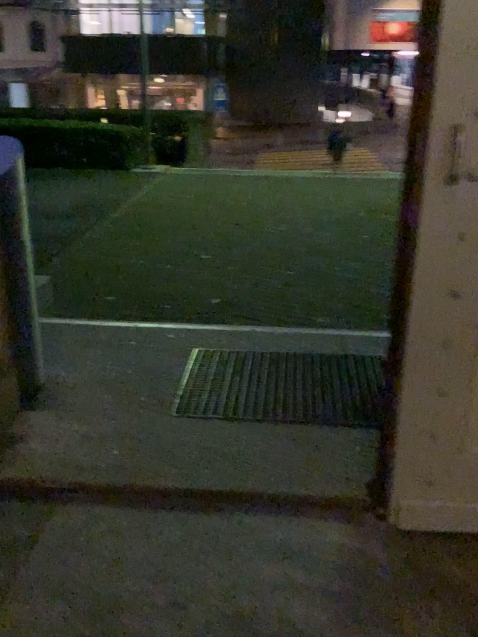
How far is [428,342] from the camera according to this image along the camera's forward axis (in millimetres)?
1938

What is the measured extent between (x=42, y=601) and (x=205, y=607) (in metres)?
0.43

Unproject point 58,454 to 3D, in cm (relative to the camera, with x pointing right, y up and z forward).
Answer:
(-64, -48, 248)

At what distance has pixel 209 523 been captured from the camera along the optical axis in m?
2.15

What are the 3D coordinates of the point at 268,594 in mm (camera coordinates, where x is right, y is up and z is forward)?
(78, -740, 1877)

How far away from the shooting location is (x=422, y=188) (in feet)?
6.00

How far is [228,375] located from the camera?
3164 mm

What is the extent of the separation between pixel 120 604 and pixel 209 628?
0.24 meters

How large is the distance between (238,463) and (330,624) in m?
0.75

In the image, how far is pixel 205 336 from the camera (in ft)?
12.1

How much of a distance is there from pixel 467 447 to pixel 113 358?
1.83 m

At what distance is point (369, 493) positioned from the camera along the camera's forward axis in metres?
2.25

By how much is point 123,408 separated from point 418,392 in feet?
4.30

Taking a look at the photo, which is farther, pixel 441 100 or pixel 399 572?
pixel 399 572

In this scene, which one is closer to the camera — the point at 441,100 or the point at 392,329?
the point at 441,100

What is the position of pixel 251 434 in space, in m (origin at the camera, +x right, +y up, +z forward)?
(0.05, -0.44, 2.65)

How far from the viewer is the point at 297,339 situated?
3.60 m

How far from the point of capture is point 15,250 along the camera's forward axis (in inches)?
105

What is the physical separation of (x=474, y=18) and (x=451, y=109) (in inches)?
8.3

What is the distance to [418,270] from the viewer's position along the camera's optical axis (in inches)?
74.2
